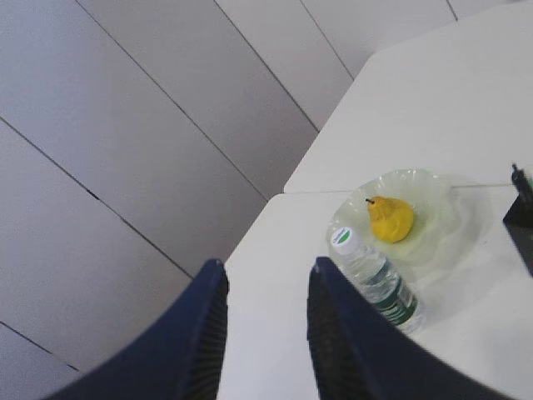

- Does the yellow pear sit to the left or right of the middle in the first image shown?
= right
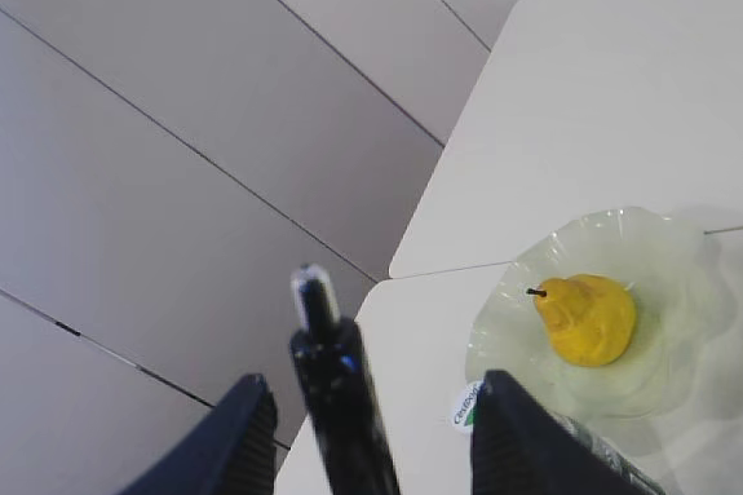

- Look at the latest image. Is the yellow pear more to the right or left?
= right
